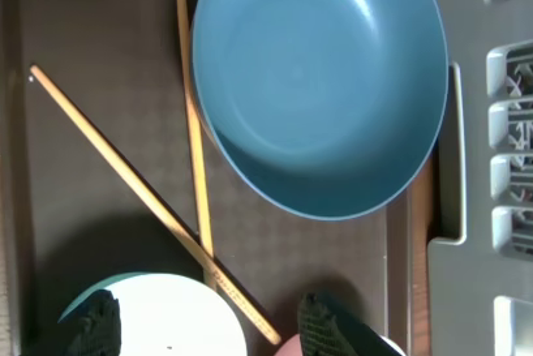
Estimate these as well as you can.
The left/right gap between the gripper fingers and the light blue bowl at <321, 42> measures 0.09 meters right.
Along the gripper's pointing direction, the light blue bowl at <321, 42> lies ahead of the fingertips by 0.26 meters.
